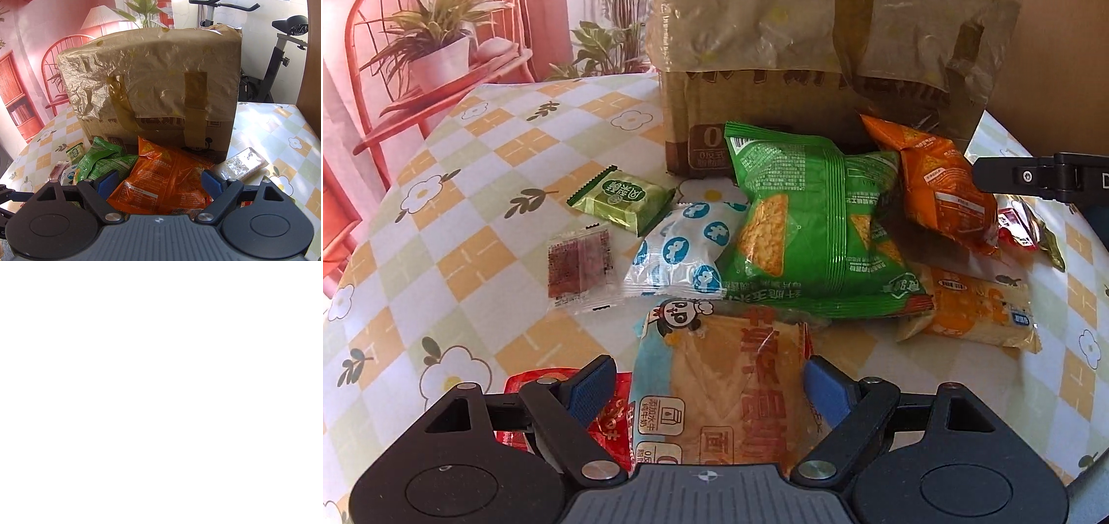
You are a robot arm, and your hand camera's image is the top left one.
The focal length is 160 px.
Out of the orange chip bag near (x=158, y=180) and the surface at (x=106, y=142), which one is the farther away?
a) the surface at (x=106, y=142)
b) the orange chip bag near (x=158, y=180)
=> a)
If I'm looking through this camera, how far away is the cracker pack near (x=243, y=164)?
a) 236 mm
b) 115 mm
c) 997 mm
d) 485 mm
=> a)
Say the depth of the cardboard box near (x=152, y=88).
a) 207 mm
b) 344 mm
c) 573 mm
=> a)
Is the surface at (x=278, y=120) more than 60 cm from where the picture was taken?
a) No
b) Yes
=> a)
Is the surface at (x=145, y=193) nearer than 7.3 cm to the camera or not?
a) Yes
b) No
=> b)
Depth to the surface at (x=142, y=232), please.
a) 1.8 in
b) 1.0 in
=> a)
